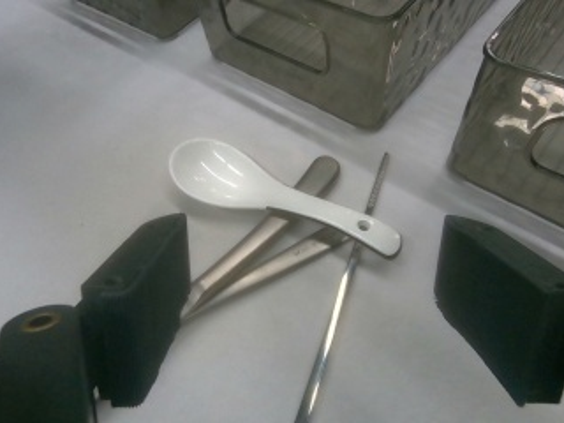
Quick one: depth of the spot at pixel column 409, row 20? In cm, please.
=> 18.6
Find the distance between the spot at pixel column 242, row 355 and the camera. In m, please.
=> 0.177
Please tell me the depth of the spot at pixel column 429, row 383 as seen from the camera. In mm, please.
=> 163
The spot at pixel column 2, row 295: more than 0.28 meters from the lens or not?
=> no
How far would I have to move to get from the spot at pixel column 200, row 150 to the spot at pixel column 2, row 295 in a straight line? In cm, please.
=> 13.5
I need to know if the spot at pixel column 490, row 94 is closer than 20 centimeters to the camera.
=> yes
